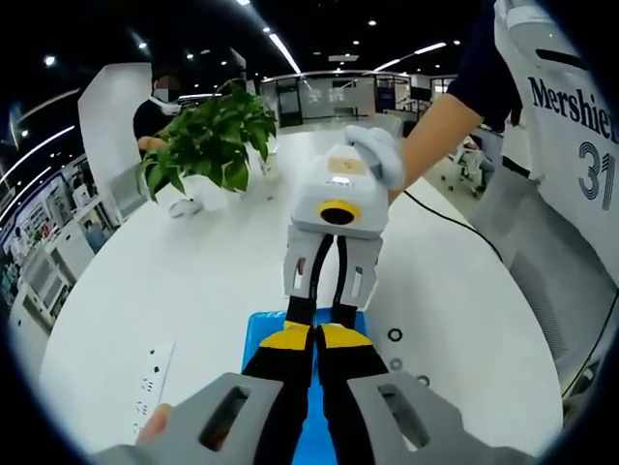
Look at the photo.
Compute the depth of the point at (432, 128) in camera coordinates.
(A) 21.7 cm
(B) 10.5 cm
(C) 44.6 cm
A
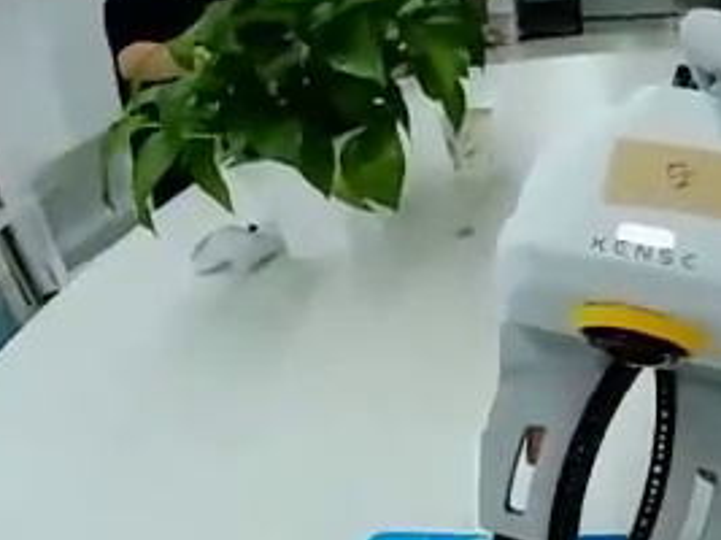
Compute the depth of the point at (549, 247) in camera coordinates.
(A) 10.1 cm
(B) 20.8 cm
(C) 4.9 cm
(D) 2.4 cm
A
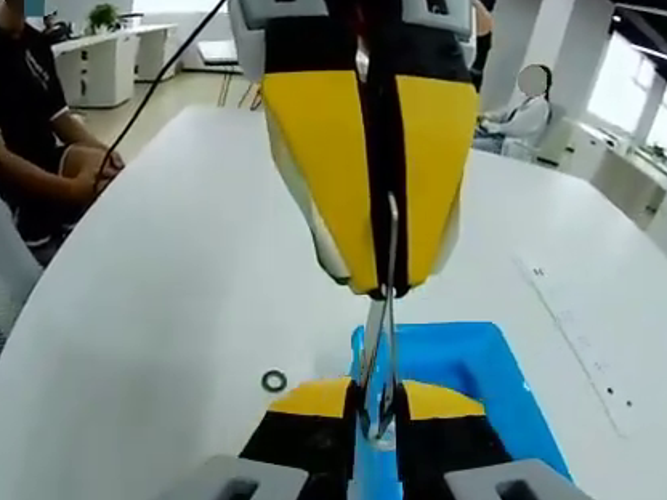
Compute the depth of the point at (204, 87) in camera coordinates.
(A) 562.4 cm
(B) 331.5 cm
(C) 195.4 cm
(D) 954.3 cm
B
